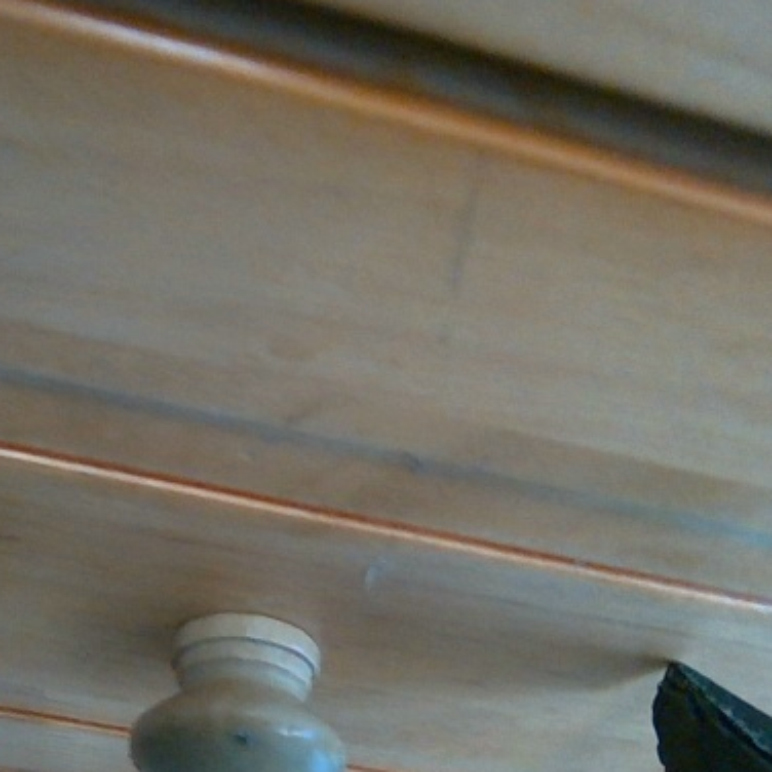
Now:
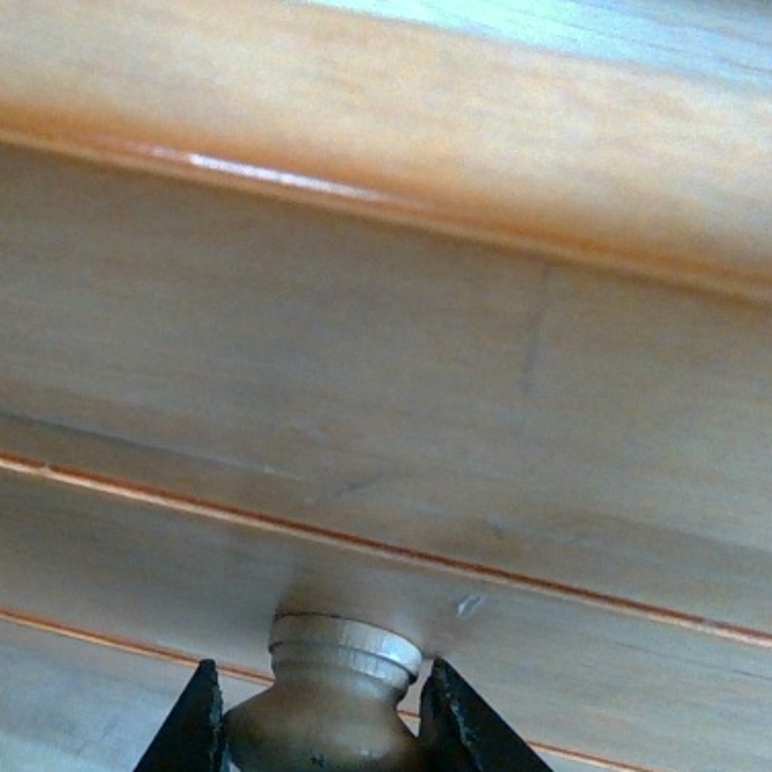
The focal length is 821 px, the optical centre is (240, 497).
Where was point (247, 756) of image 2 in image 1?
on the gripper
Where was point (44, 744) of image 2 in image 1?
out of view
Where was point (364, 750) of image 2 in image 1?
moved
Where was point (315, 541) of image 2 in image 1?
moved
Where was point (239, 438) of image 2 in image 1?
moved
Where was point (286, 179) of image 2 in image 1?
moved
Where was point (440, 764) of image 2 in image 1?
on the gripper
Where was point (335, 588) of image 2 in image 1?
moved
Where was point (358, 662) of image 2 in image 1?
moved
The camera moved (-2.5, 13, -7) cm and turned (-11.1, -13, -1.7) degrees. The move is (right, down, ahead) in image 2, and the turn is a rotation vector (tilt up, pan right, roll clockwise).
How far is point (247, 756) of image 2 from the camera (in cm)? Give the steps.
Match in image 1: it moves with the camera, so can't triangulate
Estimated depth ~ 8.5 cm
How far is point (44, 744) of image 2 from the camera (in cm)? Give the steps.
Match in image 1: out of view, so can't triangulate
Estimated depth ~ 40.1 cm
